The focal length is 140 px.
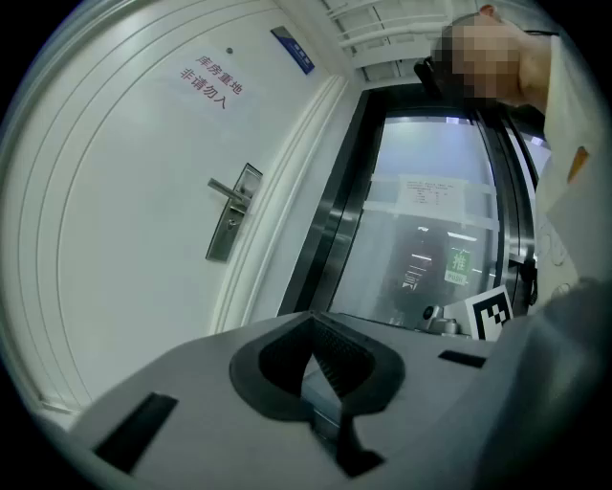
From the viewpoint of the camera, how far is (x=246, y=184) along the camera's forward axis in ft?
1.428

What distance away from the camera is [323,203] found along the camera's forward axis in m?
0.735

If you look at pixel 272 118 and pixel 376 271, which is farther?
pixel 376 271

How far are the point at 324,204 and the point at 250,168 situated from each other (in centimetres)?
41.2

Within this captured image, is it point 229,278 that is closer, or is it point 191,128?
point 191,128

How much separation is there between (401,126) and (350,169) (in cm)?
59.1

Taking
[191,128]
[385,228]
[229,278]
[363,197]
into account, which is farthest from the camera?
[363,197]

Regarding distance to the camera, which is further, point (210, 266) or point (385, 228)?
point (385, 228)

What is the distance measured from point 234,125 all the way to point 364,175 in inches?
27.63

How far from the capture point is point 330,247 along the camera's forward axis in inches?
29.06

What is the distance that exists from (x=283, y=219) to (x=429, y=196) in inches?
27.97

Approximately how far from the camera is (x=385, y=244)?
0.628 m

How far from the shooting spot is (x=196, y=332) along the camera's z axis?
1.233ft

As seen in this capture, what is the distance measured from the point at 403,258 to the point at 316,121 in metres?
0.748

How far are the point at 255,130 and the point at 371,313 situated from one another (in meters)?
0.851

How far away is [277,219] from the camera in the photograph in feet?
1.682

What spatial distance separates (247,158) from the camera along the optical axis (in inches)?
16.45

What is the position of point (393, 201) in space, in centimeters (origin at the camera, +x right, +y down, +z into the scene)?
(44.2, -21.9, 66.1)

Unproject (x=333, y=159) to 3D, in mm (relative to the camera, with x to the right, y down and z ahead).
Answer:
(146, -476, 736)

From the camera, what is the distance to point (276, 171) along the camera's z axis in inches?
19.07

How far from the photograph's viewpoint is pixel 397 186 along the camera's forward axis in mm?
672

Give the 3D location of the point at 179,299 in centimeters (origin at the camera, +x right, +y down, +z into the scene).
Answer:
(-38.2, 16.5, 33.2)

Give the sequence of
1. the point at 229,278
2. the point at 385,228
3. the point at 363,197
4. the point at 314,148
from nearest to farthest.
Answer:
the point at 229,278 < the point at 314,148 < the point at 385,228 < the point at 363,197
